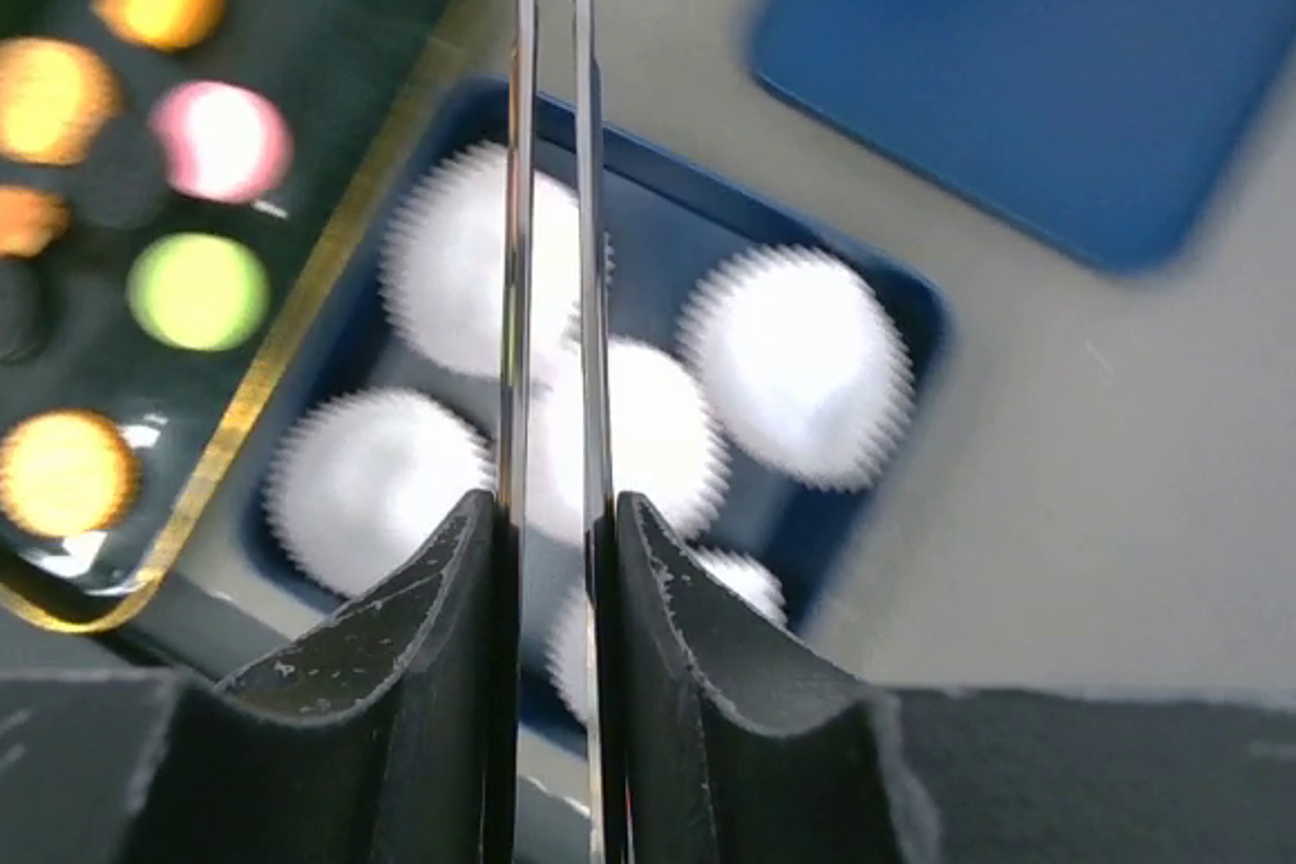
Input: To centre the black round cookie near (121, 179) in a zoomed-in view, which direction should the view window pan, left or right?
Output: left
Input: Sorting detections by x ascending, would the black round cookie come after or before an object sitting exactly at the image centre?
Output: before
